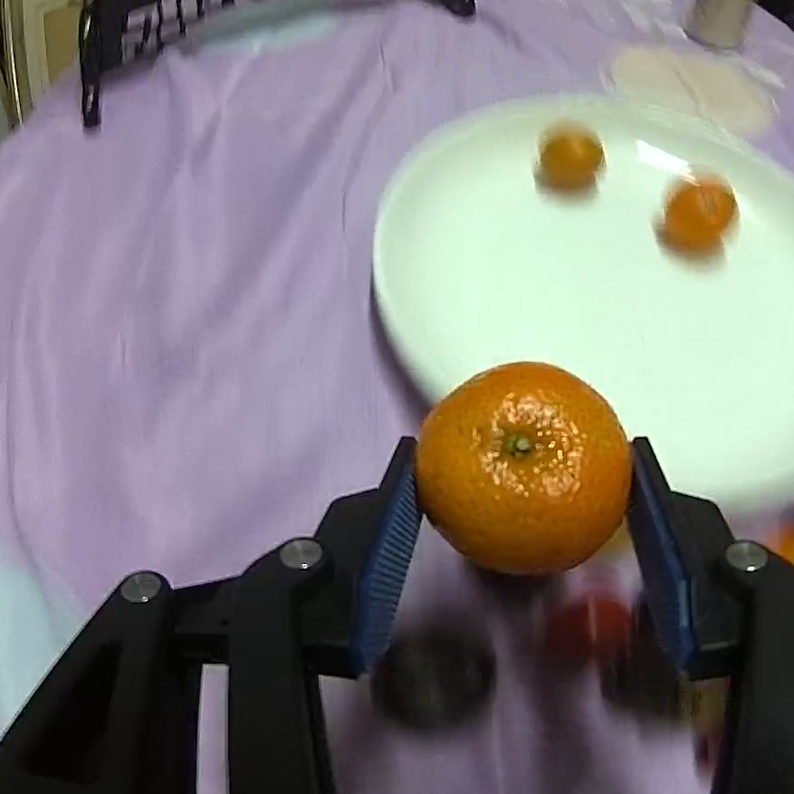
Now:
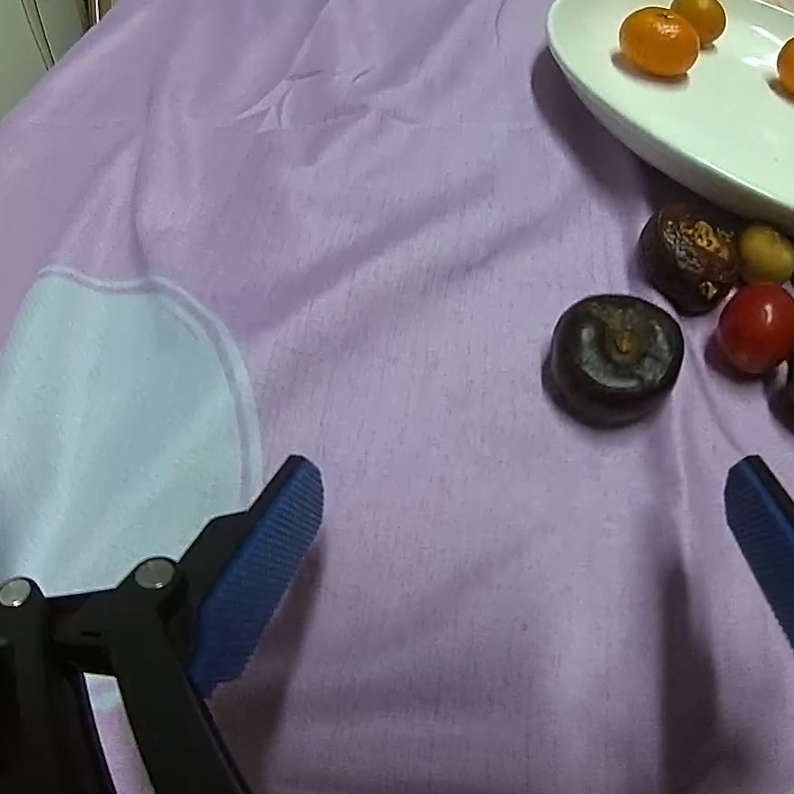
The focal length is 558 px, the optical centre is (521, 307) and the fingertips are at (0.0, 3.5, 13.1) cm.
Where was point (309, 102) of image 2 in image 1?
[147, 338]
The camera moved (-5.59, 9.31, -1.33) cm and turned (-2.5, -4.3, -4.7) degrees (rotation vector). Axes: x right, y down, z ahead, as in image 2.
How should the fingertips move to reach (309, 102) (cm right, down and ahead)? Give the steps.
In image 1: (147, 338)
Lens distortion: too large to triangulate
Depth by eye ≈ 24.9 cm
Right of the camera ≈ -10.5 cm
Down from the camera ≈ -10.1 cm
From the fingertips = (right, down, depth) − fingertips = (-10.5, -10.1, 24.9) − (0.0, 3.5, 13.1) = (-10.5, -13.6, 11.8) cm
If I closed now, would that point be between the fingertips? no
